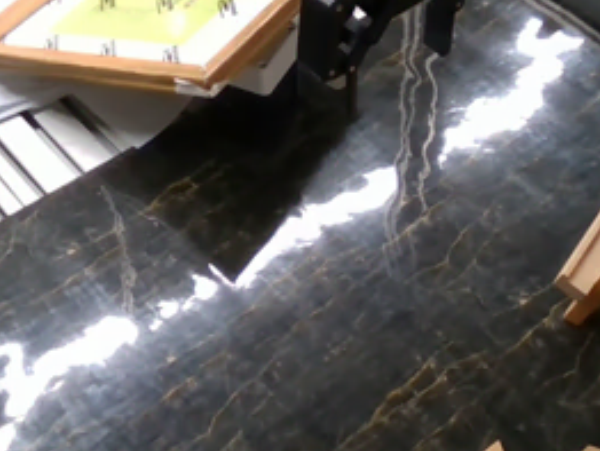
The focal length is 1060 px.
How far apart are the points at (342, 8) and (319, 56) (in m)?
0.040
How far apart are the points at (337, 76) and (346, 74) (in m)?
0.007
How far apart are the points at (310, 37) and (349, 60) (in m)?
0.029
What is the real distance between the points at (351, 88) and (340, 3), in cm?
7.7
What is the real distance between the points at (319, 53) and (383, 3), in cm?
5.1
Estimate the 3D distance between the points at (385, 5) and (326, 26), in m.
0.044
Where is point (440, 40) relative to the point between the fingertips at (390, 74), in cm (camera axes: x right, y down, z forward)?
3.6, -2.5, 0.5
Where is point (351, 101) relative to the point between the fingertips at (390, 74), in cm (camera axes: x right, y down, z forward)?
-2.7, 2.5, -3.2
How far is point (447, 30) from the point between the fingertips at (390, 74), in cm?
5.0
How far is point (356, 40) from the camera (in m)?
0.679
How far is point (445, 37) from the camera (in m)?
0.749
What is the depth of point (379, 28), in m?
0.676
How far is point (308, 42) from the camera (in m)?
0.676
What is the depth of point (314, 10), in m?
0.651
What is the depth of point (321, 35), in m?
0.657
